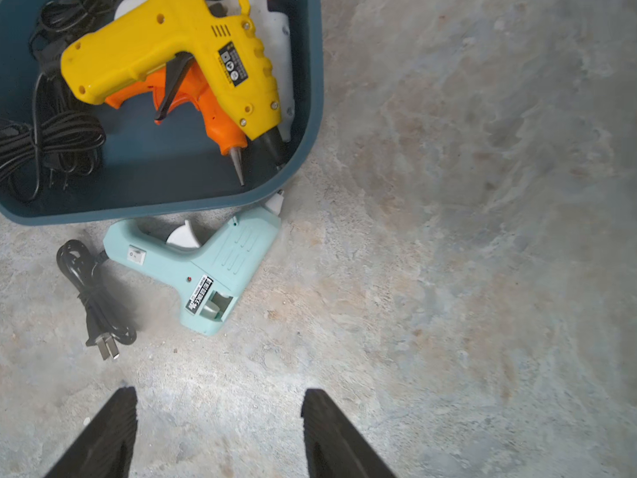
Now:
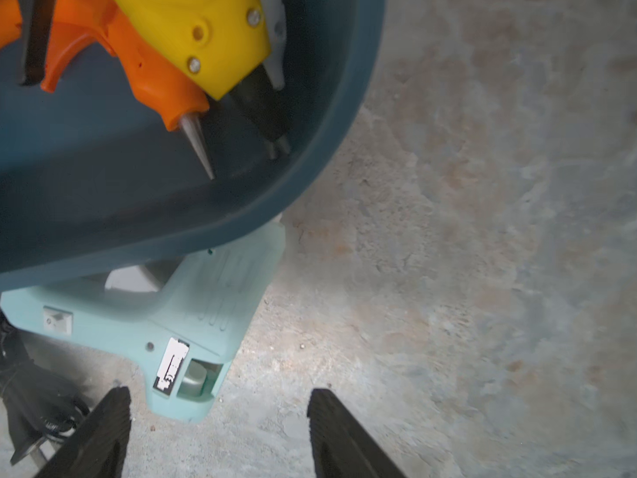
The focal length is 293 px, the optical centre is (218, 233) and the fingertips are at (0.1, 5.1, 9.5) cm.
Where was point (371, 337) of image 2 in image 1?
[329, 301]
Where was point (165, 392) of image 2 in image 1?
[192, 311]
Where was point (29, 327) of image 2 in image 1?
[117, 257]
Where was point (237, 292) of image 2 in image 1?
[247, 251]
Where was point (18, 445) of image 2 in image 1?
[91, 334]
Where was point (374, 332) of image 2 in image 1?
[331, 298]
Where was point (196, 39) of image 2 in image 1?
[246, 111]
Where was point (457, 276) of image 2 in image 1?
[384, 268]
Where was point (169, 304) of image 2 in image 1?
[205, 253]
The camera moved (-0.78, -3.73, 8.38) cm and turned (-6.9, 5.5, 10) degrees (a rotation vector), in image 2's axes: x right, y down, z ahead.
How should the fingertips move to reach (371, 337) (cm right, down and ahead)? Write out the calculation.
Match in image 1: (329, 301)
Lens distortion: small
Without the rotation = (329, 301) rotated by (6.9, -5.5, -10) degrees = (303, 246)
Shift in y = 246 - 337 = -91 px
Pixels from centre = 246 - 233 = 13 px
Depth = (focal length · move down - pixels from centre · move ahead) / shift = (293 · (-3.73) - 13 · 8.38) / (-91) = (-1092.89 - 108.94) / (-91) = -1201.83 / (-91) = 13.2 cm
Right of the camera ≈ 6.9 cm
Down from the camera ≈ 4.3 cm
From the fingertips = (right, down, depth) - fingertips = (6.9, 4.3, 13.2) - (0.1, 5.1, 9.5) = (6.8, -0.8, 3.7) cm
Between the fingers? no
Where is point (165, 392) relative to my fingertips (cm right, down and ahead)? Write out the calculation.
Match in image 1: (192, 311)
Lens distortion: small
Without the rotation = (192, 311) rotated by (6.9, -5.5, -10) degrees = (175, 281)
Shift in y = 281 - 392 = -111 px
Pixels from centre = 281 - 233 = 48 px
Depth = (focal length · move down - pixels from centre · move ahead) / shift = (293 · (-3.73) - 48 · 8.38) / (-111) = (-1092.89 - 402.24) / (-111) = -1495.13 / (-111) = 13.5 cm
Right of the camera ≈ -2.4 cm
Down from the camera ≈ 6.9 cm
From the fingertips = (right, down, depth) - fingertips = (-2.4, 6.9, 13.5) - (0.1, 5.1, 9.5) = (-2.5, 1.8, 4.0) cm
Between the fingers? no
